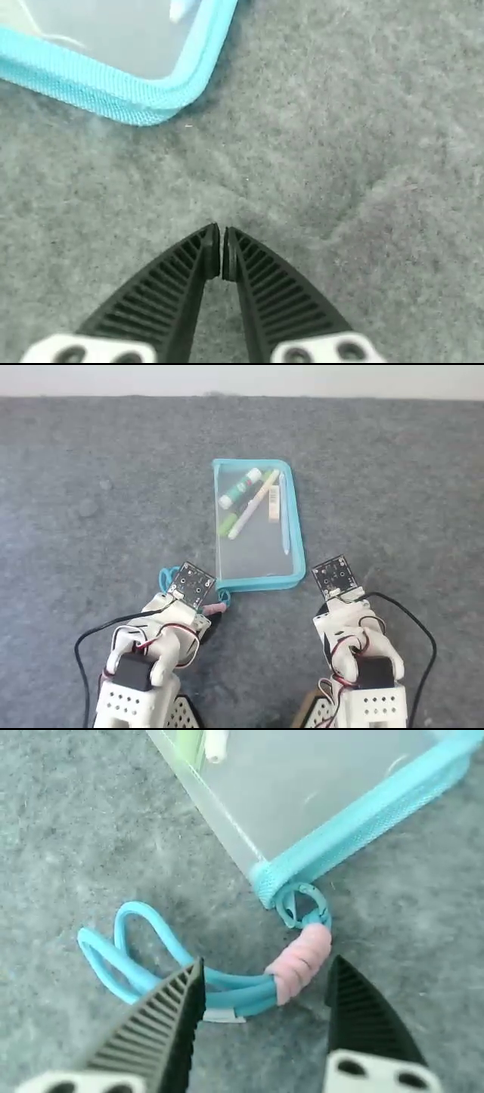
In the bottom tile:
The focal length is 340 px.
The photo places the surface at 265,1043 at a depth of 5.6in.
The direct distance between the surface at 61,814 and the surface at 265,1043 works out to 6.6in.
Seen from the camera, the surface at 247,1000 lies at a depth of 5.1in.
